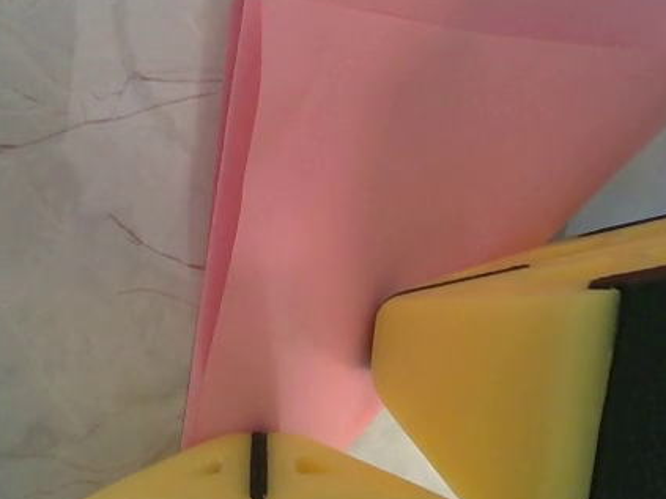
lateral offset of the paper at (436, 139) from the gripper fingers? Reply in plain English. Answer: Measured left/right from the fingertips, the paper at (436, 139) sits 1.1 inches to the right.
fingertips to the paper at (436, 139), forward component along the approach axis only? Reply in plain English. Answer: Along where the gripper points, the separation between its tips and the paper at (436, 139) is 0.9 inches.
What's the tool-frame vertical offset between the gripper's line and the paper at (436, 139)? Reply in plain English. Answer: In the gripper frame, the vertical correction needed to align with the paper at (436, 139) is 1.7 inches up.
